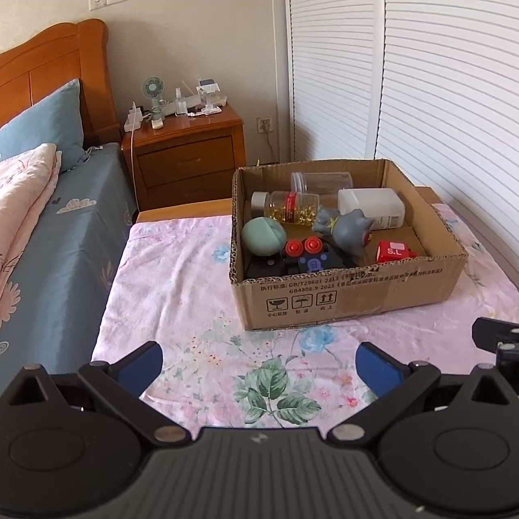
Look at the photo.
Is the pale blue-green ball's width under 0.083m? Yes or no?
Answer: Yes.
Not the pixel distance, the real one: how far is the white bottle located at [381, 204] from the pink floral cloth located at [225, 375] in meters?
Answer: 0.287
